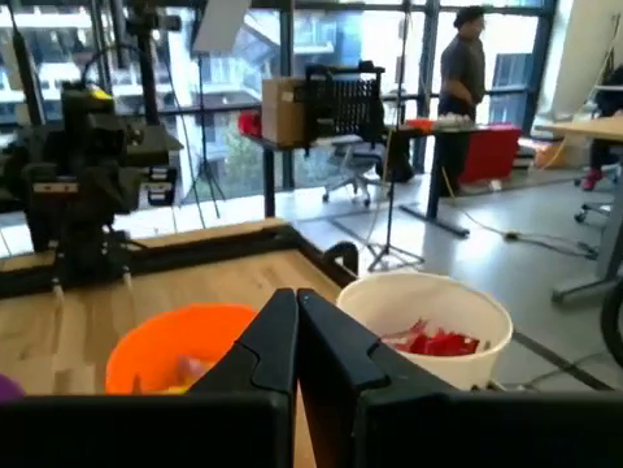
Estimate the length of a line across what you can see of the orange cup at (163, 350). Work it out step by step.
Real size ≈ 13.7 cm
Edges: (106, 380), (250, 307)
Size in pixels = √((250 − 106)² + (380 − 307)²) = 161 px
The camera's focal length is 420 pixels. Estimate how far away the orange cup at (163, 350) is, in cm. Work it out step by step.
Distance = focal length × real size ÷ size in pixels = 420 × 13.7 ÷ 161 = 35.7 cm
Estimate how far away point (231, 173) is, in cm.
382.9
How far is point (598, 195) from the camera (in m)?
3.78
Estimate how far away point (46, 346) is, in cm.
53.5
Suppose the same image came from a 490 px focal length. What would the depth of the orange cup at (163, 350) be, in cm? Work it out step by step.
Distance = focal length × real size ÷ size in pixels = 490 × 13.7 ÷ 161 = 41.7 cm
